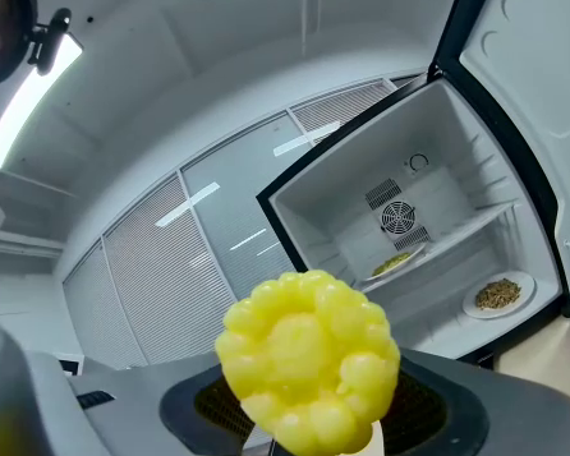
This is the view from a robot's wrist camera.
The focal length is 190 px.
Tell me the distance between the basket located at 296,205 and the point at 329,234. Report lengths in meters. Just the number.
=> basket not visible
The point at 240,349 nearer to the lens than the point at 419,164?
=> yes
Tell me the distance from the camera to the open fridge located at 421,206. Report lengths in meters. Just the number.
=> 0.392
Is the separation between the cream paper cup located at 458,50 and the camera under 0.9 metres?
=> no cream paper cup in view
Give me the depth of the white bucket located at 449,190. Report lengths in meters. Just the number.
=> white bucket not found
